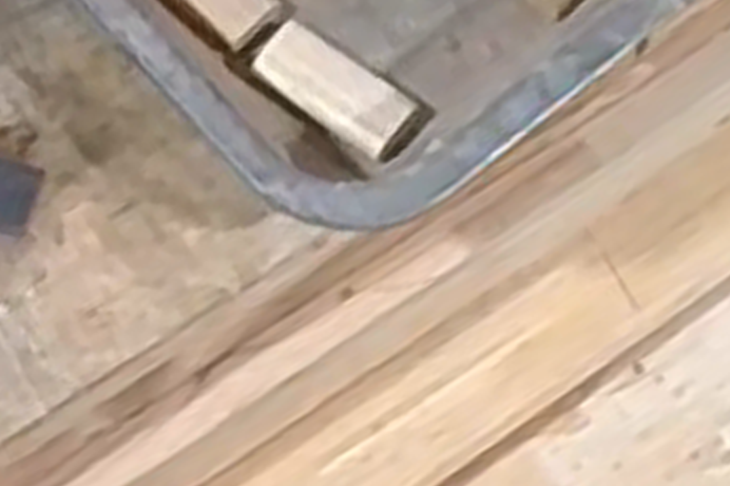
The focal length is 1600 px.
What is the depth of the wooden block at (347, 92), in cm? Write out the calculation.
Edge pixels: (263, 42), (406, 144)
True size ≈ 5.8 cm
Size in pixels = √((406 − 263)² + (144 − 42)²) = 176 px
Depth = focal length × true size / size in pixels = 1600 × 5.8 / 176 = 52.7 cm
